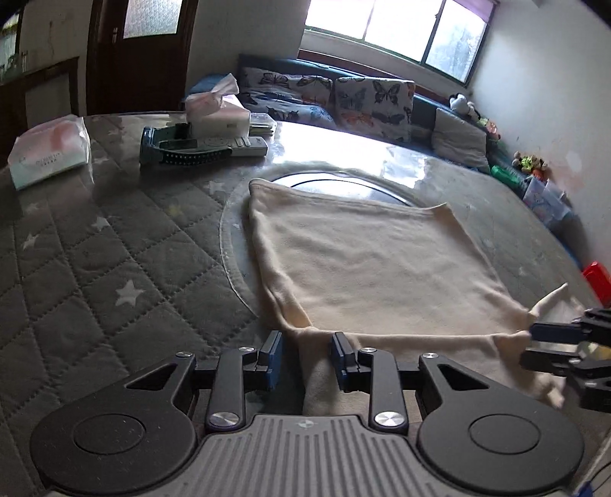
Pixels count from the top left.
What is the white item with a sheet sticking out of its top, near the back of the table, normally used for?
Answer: It looks like a pack of tissues, which are normally used for wiping hands, faces or small spills.
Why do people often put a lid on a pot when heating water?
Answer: A lid traps heat and steam, so the water comes to the boil faster.
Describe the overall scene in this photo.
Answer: A beige cloth is spread over a table with a grey quilted, star-patterned cover, and black gripper parts show along the bottom and right edges. Behind the table there is a blue sofa with patterned cushions beneath a bright window. A dark door stands at the back left, and some toys are visible on the right.
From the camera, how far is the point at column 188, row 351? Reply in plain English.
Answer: The point at column 188, row 351 sits about 0.166 meters away.
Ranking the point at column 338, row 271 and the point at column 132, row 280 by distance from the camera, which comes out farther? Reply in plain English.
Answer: It would be the point at column 338, row 271.
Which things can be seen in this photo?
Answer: There is a beige cloth, a quilted table cover, tissue packs, a sofa with cushions, a window, a door, some toys and black gripper parts.
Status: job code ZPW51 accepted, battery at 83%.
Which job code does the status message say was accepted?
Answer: The accepted job code is ZPW51.
